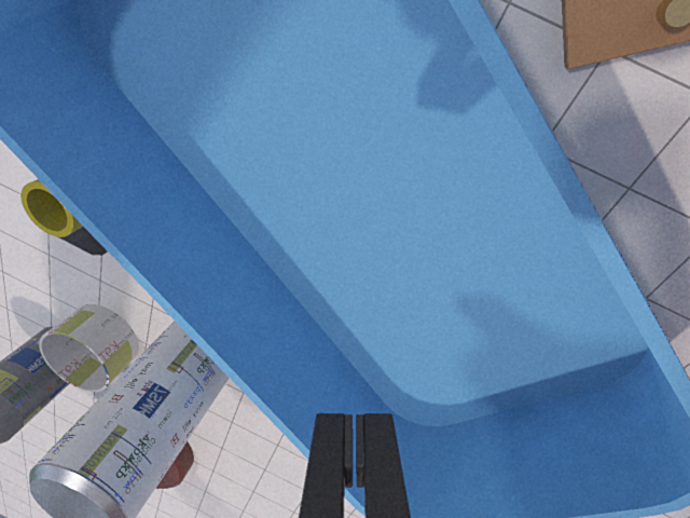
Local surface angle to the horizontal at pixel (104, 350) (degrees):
90 deg
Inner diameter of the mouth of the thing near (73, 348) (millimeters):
55 mm
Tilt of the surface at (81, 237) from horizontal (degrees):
0 deg
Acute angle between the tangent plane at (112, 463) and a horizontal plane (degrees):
90 deg
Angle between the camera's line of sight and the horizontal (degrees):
56 deg
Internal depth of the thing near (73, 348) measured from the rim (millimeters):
31 mm
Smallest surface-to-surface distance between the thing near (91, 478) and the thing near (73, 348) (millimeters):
52 mm
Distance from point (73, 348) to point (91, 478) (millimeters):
194 mm
